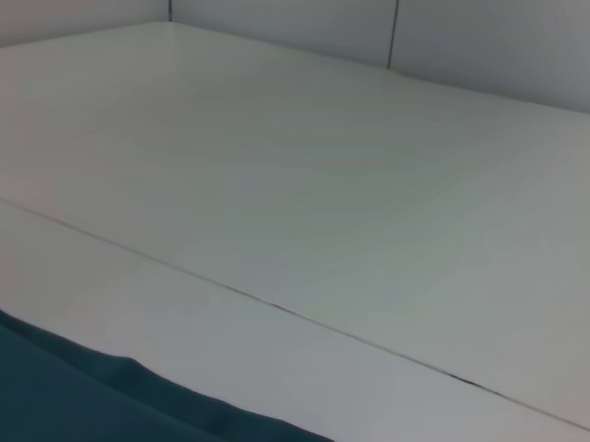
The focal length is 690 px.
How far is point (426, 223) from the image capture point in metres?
0.511

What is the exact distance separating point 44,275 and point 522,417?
0.273m

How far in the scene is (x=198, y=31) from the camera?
3.469 feet

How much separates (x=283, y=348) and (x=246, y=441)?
70 mm

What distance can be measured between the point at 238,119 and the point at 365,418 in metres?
0.437

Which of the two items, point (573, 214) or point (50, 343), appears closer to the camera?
point (50, 343)

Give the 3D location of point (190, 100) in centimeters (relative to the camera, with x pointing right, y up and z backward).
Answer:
(-11.1, 12.9, -74.3)

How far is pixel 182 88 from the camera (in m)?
0.786

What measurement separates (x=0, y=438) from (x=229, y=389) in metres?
0.098

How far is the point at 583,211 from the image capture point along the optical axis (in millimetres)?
553

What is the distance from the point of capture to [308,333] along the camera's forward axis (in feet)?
1.228

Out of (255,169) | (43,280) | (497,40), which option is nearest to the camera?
(43,280)

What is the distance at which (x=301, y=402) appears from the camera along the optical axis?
32.4cm

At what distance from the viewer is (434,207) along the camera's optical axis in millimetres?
538

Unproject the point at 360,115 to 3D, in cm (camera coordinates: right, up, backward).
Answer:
(7.1, 11.4, -74.3)

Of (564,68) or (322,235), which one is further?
(564,68)

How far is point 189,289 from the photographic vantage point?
40.5cm
